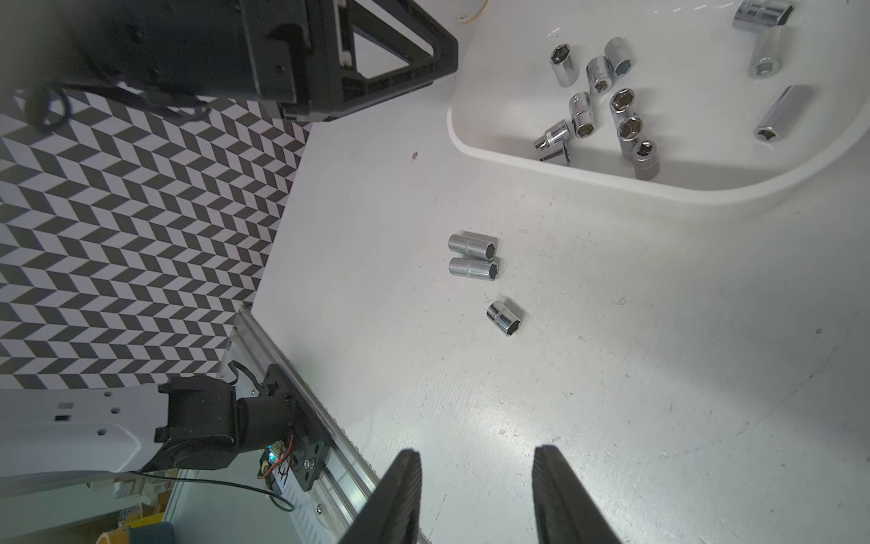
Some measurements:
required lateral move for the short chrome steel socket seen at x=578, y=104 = right
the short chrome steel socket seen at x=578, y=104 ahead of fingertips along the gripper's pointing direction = 8.3 in
